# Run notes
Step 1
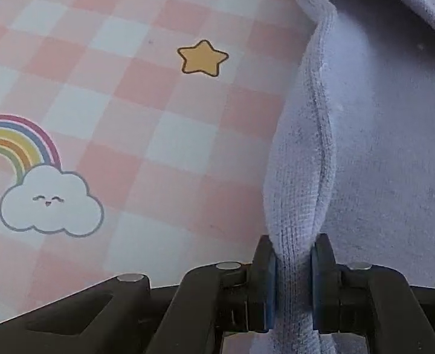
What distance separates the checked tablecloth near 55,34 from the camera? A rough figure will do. 222 mm
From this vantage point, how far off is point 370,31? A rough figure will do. 221 mm
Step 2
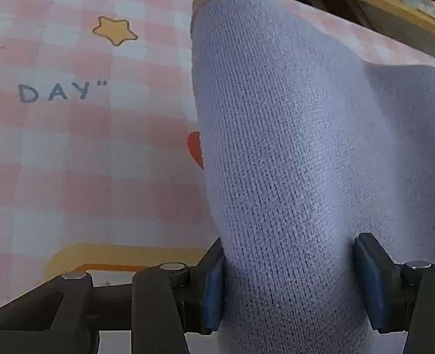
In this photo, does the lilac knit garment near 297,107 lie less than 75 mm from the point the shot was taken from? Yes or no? no
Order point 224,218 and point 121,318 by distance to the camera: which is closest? point 121,318
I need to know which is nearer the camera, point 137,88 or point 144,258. point 144,258
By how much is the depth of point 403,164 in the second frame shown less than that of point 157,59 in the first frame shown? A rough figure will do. 49 mm
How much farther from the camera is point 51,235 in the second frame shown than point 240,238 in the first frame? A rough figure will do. 38 mm
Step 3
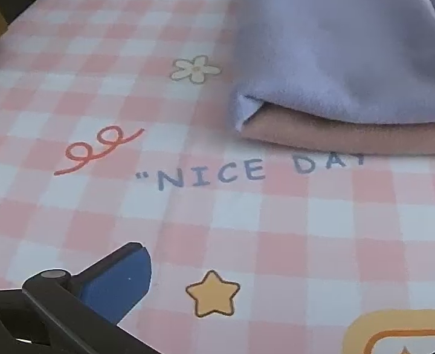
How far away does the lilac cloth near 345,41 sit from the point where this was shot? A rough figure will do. 280 mm
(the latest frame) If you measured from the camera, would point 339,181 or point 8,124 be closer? point 339,181
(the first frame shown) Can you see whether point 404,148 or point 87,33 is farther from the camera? point 87,33
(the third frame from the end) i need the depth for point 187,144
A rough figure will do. 197 mm
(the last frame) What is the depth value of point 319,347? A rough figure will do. 194 mm
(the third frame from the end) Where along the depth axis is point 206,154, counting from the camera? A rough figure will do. 195 mm
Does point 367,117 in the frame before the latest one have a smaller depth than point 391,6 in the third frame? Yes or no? yes
